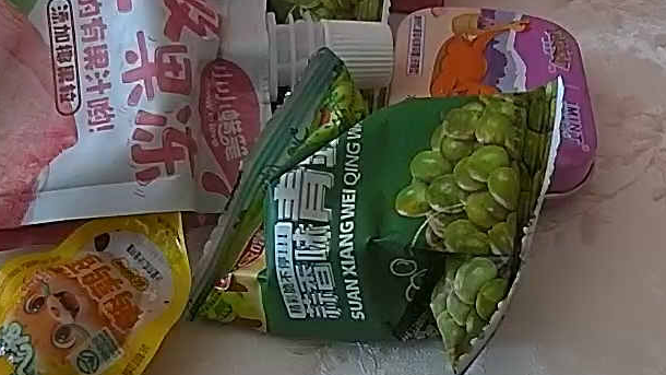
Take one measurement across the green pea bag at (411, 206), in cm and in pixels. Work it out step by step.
Physical size: about 4.6 cm
Edges: (266, 176), (533, 233)
Size in the image = sqrt((533 - 266)^2 + (233 - 176)^2) = 273 px
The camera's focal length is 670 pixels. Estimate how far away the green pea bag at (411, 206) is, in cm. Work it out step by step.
Distance = focal length * physical size / size in the image = 670 * 4.6 / 273 = 11.3 cm
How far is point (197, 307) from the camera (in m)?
0.125
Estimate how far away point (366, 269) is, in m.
0.111
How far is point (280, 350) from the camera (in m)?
0.127
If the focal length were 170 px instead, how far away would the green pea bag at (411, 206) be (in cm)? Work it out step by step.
Distance = focal length * physical size / size in the image = 170 * 4.6 / 273 = 2.9 cm
